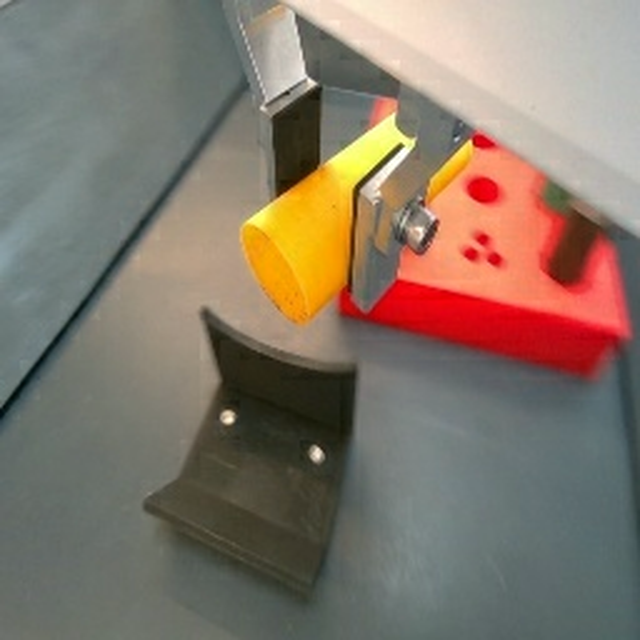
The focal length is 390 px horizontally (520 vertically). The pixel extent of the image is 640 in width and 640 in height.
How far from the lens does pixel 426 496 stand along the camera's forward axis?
0.292 meters

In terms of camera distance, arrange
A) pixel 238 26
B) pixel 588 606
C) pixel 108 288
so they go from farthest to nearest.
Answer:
pixel 108 288 → pixel 588 606 → pixel 238 26

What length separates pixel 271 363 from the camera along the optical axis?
29.4 cm

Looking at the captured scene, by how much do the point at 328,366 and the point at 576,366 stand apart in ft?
0.727

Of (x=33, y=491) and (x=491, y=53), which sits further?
(x=33, y=491)

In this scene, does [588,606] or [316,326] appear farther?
[316,326]

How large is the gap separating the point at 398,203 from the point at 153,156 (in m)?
0.447

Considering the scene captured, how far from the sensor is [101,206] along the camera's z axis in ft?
1.386

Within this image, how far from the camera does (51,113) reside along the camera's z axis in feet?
1.352

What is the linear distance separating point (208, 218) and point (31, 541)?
0.286 m

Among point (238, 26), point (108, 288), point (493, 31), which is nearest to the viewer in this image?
point (493, 31)

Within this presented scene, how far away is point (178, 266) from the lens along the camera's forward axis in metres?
0.421

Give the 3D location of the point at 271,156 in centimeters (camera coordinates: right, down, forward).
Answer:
(-1.5, -4.4, 13.9)

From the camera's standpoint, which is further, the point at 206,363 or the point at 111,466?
the point at 206,363

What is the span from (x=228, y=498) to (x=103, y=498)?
9.9 centimetres

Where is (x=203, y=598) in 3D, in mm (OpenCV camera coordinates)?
(-74, 142, 263)

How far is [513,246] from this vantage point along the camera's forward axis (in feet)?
1.138

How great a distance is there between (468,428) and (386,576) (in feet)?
0.371

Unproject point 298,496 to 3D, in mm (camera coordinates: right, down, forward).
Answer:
(-10, 98, 288)

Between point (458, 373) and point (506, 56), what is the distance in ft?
0.999

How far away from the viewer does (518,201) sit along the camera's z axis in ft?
1.238

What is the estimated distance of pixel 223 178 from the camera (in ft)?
1.624

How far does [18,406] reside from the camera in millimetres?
341
